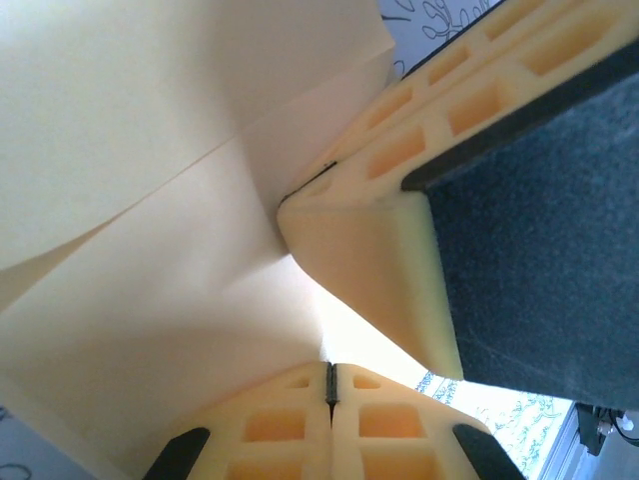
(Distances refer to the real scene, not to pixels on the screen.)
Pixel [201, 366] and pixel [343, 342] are 38 mm apart.
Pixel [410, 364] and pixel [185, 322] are 77 mm apart.
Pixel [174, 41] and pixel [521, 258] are 60 mm apart.
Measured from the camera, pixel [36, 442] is 58 mm away.
